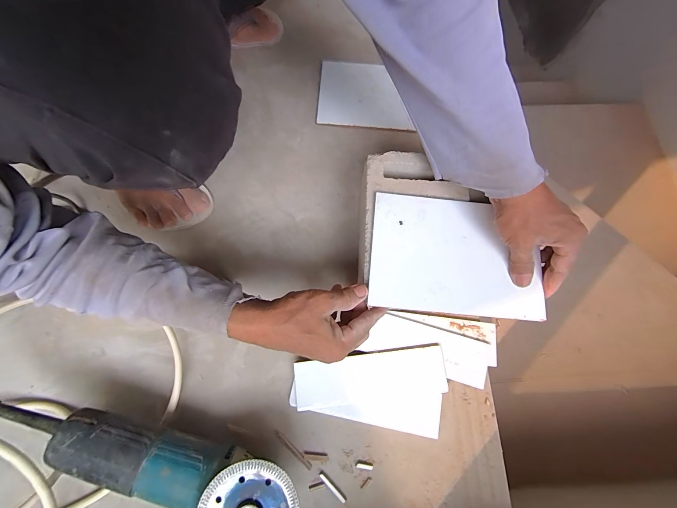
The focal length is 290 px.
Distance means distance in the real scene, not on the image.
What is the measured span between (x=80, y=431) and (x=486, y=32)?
0.534m

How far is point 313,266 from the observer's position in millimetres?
449

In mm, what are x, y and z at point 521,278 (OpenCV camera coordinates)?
(205, 27, 328)

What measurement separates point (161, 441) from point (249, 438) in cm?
9.9

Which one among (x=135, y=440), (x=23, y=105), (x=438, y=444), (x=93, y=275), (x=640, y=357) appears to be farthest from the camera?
(x=640, y=357)

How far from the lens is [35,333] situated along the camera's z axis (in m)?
0.401

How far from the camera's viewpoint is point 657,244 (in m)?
0.944

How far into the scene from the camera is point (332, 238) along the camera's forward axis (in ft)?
1.512

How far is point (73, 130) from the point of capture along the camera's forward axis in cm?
12.6

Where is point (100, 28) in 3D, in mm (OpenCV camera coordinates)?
(-93, -88, 115)

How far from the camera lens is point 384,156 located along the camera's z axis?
15.21 inches

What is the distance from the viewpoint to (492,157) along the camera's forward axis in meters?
0.272

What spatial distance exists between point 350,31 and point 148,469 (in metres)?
0.738

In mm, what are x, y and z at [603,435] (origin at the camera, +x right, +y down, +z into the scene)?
(496, 339, 548)

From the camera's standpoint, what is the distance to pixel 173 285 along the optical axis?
266 millimetres

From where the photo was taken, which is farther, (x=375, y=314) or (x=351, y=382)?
(x=351, y=382)

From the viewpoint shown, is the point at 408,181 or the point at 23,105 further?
the point at 408,181

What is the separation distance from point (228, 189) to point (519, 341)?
600 millimetres

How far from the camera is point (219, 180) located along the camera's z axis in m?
0.482

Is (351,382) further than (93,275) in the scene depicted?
Yes

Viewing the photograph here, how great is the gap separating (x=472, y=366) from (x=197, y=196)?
468mm

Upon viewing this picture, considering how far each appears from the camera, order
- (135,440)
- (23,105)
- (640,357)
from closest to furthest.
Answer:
(23,105), (135,440), (640,357)

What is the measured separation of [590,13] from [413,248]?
4.768 ft
